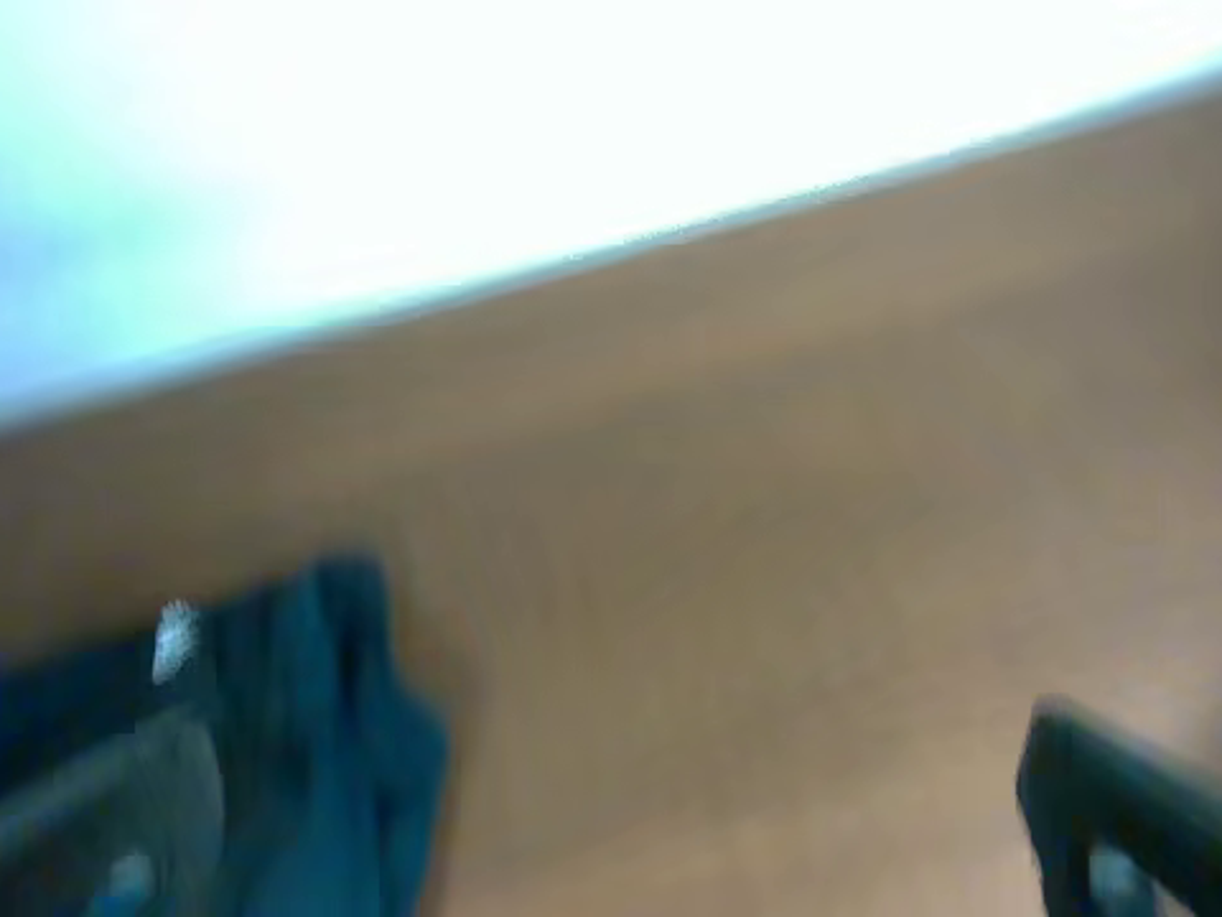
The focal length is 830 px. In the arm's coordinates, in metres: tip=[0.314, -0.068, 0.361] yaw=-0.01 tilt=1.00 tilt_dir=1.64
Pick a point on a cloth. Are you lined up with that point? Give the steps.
Cloth: pixel (332, 747)
Going straight down, the gripper lands at: (710, 910)
Offset right in the picture ≈ -0.189 m
Offset up in the picture ≈ 0.070 m
Picture right, in the arm's axes = (cos(yaw), sin(yaw)) = (cos(-0.01), sin(-0.01)) = (1.000, -0.010)
Picture up, in the arm's axes = (-sin(yaw), cos(yaw)) = (0.010, 1.000)
Move = offset right × picture right + offset up × picture up = -0.189 × (1.000, -0.010) + 0.070 × (0.010, 1.000) = (-0.188, 0.072) m
Goal = tip + move = (0.314, -0.068) + (-0.188, 0.072) = (0.126, 0.004) m
Length of the move = √((-0.188)² + 0.072²) = 0.201 m
Lined up (within 0.02 m)? 0.201 ≥ 0.02, so no
